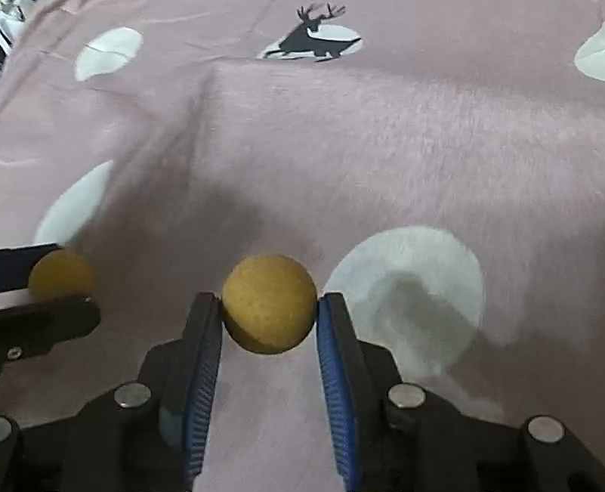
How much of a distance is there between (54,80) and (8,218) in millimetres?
162

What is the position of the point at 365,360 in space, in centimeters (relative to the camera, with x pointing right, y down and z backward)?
(1.4, 2.4, -9.6)

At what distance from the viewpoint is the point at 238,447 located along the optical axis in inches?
6.88

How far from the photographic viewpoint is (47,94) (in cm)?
35.9

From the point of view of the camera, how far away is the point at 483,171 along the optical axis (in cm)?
19.4

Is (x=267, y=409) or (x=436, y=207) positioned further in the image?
(x=436, y=207)

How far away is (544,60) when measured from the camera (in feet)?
0.720

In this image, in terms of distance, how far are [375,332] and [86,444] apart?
0.446 ft

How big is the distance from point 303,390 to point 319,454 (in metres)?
0.028

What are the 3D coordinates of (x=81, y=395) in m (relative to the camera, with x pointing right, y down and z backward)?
(-0.107, 0.077, -0.202)

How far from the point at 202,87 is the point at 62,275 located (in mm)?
145

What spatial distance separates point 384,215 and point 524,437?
0.148 metres

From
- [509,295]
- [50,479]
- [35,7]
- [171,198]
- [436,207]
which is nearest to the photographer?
[50,479]

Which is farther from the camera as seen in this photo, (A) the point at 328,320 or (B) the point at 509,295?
(B) the point at 509,295

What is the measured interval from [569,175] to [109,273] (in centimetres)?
22.2

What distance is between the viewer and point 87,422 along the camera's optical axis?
0.233 ft

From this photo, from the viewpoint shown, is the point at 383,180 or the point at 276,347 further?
the point at 383,180

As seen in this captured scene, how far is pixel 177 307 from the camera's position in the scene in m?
0.216

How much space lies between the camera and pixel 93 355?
212mm

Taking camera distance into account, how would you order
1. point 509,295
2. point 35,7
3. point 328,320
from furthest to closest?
point 35,7, point 509,295, point 328,320

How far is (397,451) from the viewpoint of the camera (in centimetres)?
7.4

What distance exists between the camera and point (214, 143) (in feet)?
0.812

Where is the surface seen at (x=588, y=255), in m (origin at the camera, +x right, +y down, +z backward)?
(0.115, 0.007, -0.161)
